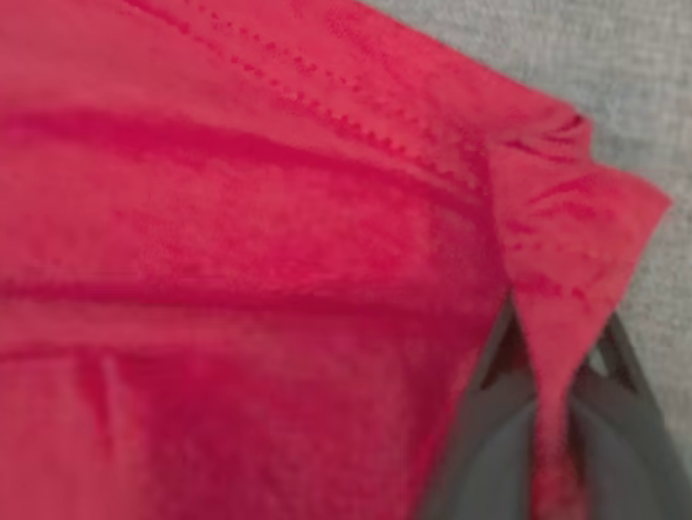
What's the depth to the surface at column 272, row 421? I need it in mm. No need to be exact. Use a full sentence. The distance between the lens and the surface at column 272, row 421 is 113mm.
how far away is the surface at column 648, row 21 from the camera in this shot
I need it in mm. No need to be exact. Use a full sentence. From the look of it, the surface at column 648, row 21 is 97mm from the camera.
Where along the depth axis is the surface at column 454, row 8, counting from the camera? I need it in mm. No need to be exact. Use a full sentence. In this image, the depth of the surface at column 454, row 8 is roughly 106mm.
depth of the surface at column 213, row 313
I need it in mm. No need to be exact. Use a full sentence. From the viewpoint of this photo, the surface at column 213, row 313 is 115mm away.
What distance is there between the surface at column 433, row 118 and the surface at column 620, row 397? I need it in mm. No need to be exact. Use a full sentence. The direct distance between the surface at column 433, row 118 and the surface at column 620, row 397 works out to 51mm.
Does the surface at column 55, row 258 lie beyond 300mm of the camera? True or false? false
Depth of the surface at column 620, row 397 from the viewer? I need it in mm. No need to be exact. Use a full sentence. Looking through the camera, the surface at column 620, row 397 is about 73mm away.
